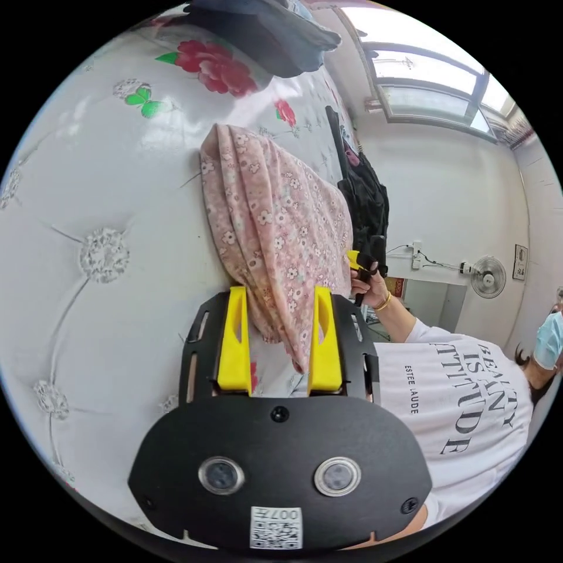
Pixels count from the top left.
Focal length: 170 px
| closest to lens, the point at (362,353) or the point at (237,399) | The point at (237,399). |
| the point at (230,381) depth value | 6.2 cm. |
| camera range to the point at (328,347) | 7.7 cm. |
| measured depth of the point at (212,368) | 6.5 cm. |
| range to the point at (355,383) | 6.1 cm. |
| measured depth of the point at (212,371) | 6.4 cm. |
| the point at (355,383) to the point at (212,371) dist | 6.4 cm. |
